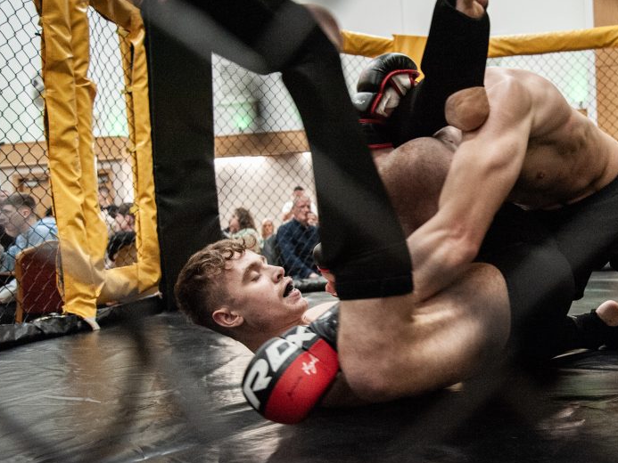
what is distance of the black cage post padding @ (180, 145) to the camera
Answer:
Roughly 3444 millimeters.
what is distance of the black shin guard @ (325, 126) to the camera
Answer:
Roughly 1251 millimeters.
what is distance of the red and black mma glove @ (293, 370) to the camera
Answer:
Roughly 1444 millimeters.
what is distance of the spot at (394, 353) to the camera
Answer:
Roughly 1489 millimeters.
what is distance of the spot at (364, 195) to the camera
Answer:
Roughly 1284 millimeters.
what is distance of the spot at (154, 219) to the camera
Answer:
Roughly 3460 millimeters.
